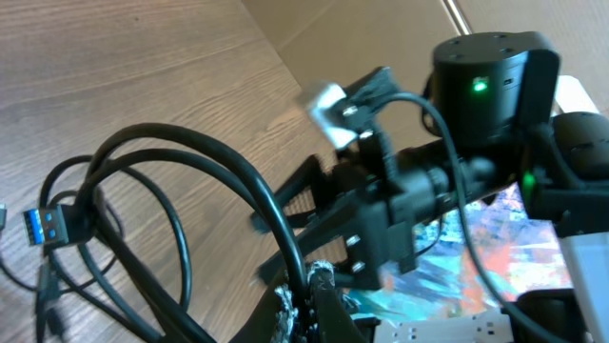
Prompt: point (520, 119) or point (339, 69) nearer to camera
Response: Going with point (520, 119).

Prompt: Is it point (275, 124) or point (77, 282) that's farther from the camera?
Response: The farther one is point (275, 124).

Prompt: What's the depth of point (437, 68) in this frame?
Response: Close to 209 millimeters.

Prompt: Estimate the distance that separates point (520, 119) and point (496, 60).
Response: That's roughly 52 millimeters.

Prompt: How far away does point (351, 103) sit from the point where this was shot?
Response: Somewhere near 194 millimeters.

